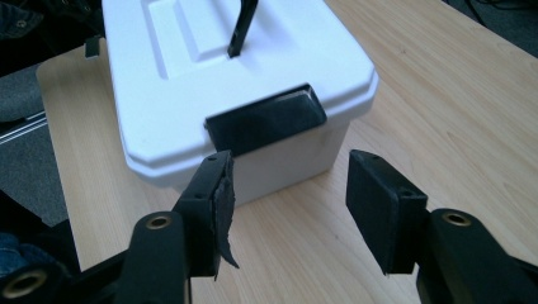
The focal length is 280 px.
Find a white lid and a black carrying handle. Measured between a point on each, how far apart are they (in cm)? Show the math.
White lid: pixel (180, 82), depth ≈ 18.9 cm
Black carrying handle: pixel (236, 51), depth ≈ 19.6 cm
Difference in the image plane ≈ 4.5 cm
Depth difference = 19.6 − 18.9 = 0.7 cm
Total distance = √(difference in the image plane² + depth difference²) = √(4.5² + 0.7²) = 4.6 cm
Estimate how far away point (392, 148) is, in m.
0.316
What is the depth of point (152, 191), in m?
0.311
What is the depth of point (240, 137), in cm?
16.4
